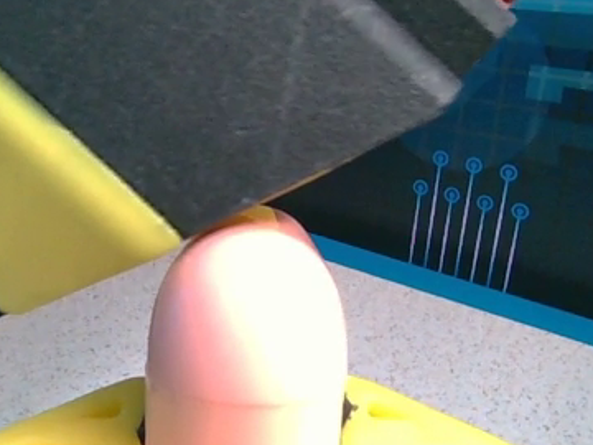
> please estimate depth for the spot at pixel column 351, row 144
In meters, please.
around 0.068 m
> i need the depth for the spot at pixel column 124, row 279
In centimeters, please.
around 69.3 cm
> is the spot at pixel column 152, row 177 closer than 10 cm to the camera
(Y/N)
Y
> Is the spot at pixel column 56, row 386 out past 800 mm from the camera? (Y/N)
N
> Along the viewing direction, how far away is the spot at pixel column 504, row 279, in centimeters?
around 73.6 cm
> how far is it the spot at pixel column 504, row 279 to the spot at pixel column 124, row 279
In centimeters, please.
around 41.8 cm
